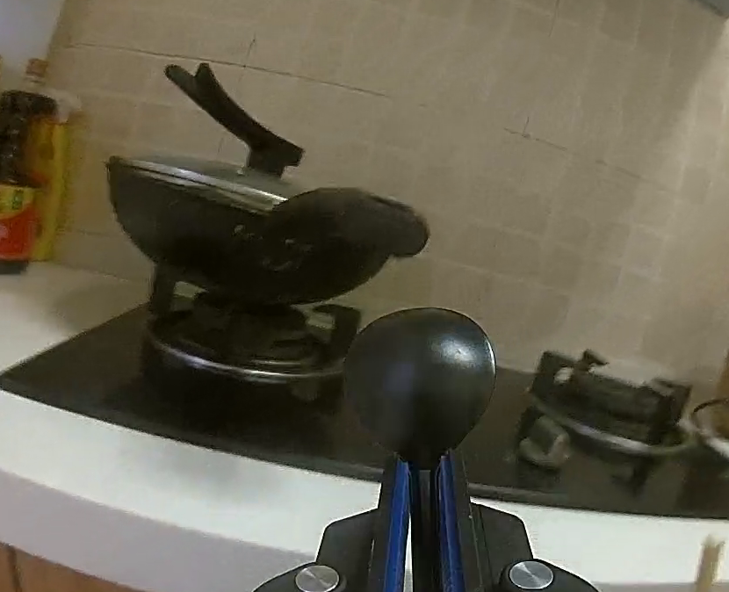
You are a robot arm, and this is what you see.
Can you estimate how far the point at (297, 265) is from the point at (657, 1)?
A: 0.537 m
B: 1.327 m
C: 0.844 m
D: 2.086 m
C
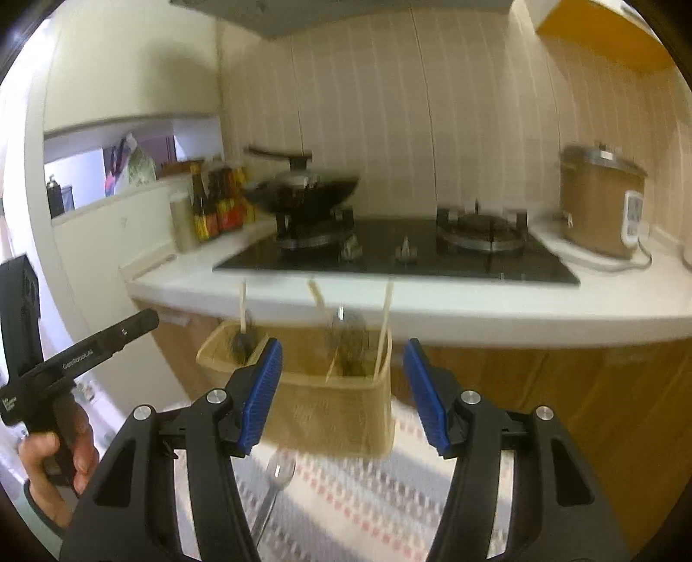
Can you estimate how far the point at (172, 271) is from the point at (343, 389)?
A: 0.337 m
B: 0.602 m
B
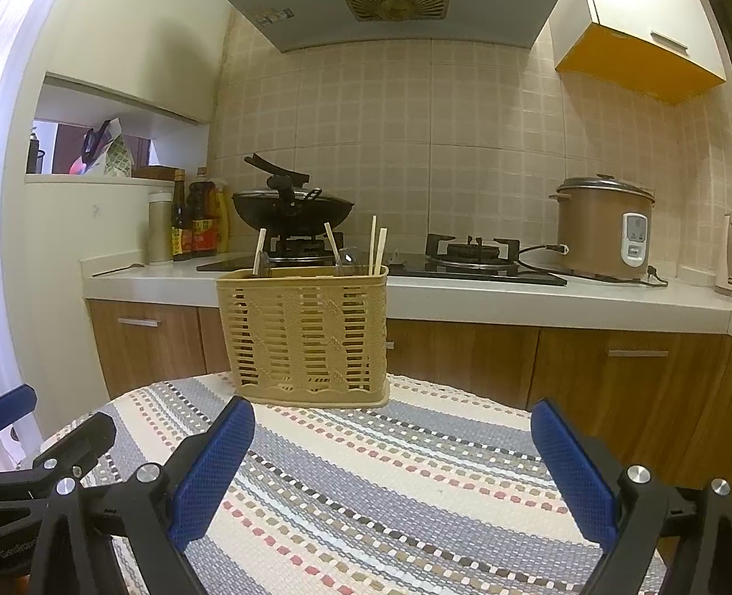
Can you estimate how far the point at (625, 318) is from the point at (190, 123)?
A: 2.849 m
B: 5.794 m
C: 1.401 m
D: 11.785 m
C
